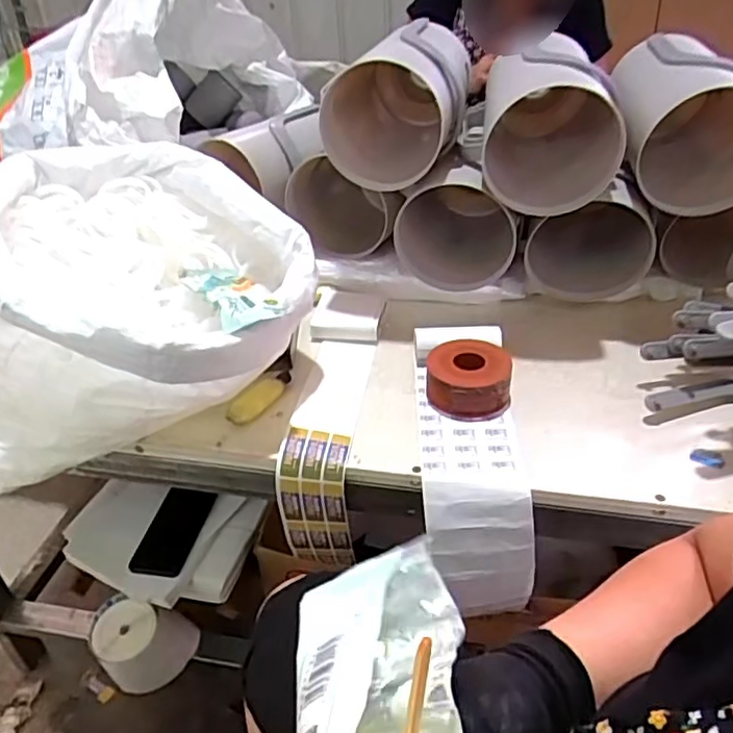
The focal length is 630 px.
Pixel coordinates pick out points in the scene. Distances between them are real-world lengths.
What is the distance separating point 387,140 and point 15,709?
44.24 inches

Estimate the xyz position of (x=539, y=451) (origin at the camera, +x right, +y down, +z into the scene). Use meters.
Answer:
(0.187, 0.091, 0.681)

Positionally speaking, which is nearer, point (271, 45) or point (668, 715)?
point (668, 715)

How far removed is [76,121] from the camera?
1069 millimetres

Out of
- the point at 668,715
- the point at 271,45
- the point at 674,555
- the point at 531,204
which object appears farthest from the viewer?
the point at 271,45

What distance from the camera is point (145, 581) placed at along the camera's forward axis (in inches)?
35.11

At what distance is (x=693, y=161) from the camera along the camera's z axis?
34.06 inches

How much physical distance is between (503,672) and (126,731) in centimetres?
83.2

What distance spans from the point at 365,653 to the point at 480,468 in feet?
1.447

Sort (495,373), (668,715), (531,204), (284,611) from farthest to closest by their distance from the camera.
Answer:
(531,204)
(495,373)
(284,611)
(668,715)

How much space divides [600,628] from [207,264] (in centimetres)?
65.9

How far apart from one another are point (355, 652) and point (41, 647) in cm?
117.5

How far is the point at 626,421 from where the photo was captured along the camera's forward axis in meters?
0.716

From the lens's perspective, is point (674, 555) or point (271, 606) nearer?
point (674, 555)

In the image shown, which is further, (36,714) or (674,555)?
(36,714)

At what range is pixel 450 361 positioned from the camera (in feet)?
2.471

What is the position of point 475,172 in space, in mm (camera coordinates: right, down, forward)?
(142, -253, 822)

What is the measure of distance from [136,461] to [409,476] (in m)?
0.324

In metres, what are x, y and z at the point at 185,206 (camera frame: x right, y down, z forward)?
(-0.237, -0.210, 0.829)

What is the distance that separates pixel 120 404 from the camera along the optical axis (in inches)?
25.82

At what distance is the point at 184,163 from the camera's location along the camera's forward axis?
0.823 m

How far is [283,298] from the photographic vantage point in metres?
0.689

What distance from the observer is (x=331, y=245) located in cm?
121.0
